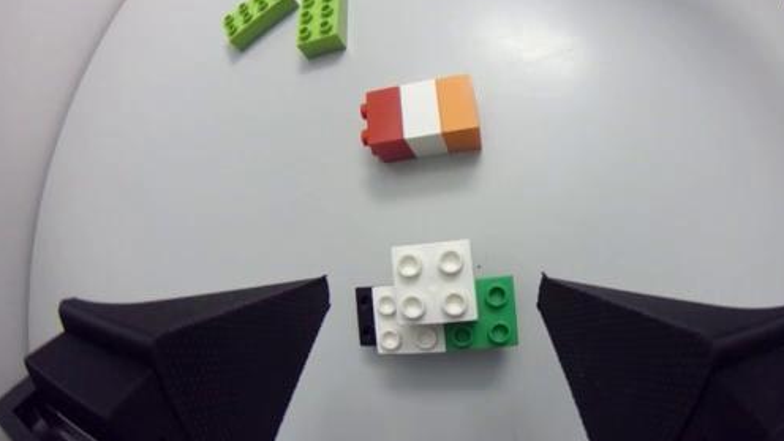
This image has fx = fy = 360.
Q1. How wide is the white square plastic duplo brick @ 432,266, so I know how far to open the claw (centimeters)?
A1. 3.1

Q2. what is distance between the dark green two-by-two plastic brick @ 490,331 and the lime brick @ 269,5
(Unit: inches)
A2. 10.8

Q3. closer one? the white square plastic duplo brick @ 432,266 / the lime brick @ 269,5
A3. white square plastic duplo brick

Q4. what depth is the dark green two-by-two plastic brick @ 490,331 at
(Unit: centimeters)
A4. 14.0

